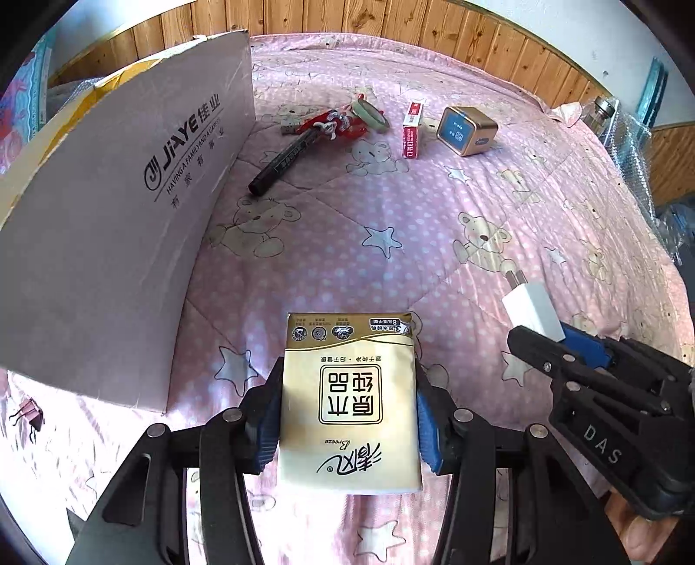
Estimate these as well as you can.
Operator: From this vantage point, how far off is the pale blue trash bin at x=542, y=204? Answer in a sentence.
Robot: There isn't a pale blue trash bin in this view.
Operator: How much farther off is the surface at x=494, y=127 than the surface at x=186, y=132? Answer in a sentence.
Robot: Depth-wise, the surface at x=494, y=127 exceeds the surface at x=186, y=132 by 0.110 metres.
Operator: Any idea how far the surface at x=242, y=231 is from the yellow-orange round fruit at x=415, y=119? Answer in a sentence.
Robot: I don't see any yellow-orange round fruit in this image.
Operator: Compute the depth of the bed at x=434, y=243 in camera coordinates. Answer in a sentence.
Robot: In this image, the depth of the bed at x=434, y=243 is roughly 0.187 metres.
